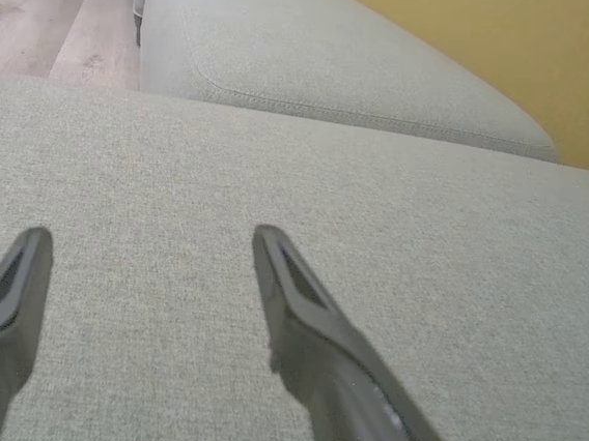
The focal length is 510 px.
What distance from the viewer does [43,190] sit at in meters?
0.256

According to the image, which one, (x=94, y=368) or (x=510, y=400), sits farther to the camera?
(x=510, y=400)

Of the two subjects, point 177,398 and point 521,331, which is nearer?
point 177,398

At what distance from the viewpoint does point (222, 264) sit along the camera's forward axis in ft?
0.846

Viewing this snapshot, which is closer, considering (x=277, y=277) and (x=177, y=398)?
(x=277, y=277)

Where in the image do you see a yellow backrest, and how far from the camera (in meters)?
(576,13), 0.907 meters

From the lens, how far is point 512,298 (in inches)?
12.51

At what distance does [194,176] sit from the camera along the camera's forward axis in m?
0.317

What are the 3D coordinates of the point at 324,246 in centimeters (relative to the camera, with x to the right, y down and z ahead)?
(1.5, 1.5, 29.8)

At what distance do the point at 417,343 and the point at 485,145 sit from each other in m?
0.571

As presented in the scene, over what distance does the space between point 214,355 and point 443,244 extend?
0.181 metres

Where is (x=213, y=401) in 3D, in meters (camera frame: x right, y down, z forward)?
(-0.031, 0.070, 0.197)

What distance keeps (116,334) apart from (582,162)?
32.72 inches

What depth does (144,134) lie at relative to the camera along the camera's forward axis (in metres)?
0.350

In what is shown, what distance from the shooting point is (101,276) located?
0.222 m

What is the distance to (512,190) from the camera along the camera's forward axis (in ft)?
1.502

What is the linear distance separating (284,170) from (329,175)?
3.3 centimetres

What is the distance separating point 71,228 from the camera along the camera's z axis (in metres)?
0.239
